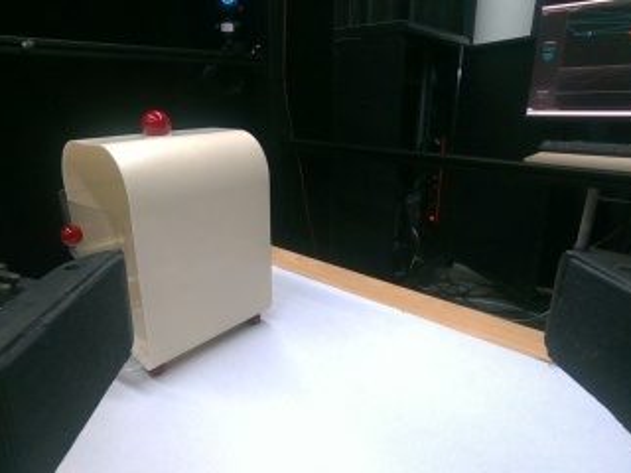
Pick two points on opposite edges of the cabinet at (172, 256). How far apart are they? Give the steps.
True size ≈ 20.3 cm
Edges: (161, 134), (181, 354)
Size in the image = √((181 − 161)² + (354 − 134)²) = 221 px
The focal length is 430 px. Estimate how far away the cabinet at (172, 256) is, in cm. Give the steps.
Depth = focal length × true size ÷ size in the image = 430 × 20.3 ÷ 221 = 39.5 cm
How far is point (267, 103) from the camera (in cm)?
157.0
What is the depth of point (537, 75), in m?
1.47
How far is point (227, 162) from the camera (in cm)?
40.5
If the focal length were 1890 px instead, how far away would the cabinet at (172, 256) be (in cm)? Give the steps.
Depth = focal length × true size ÷ size in the image = 1890 × 20.3 ÷ 221 = 173.6 cm
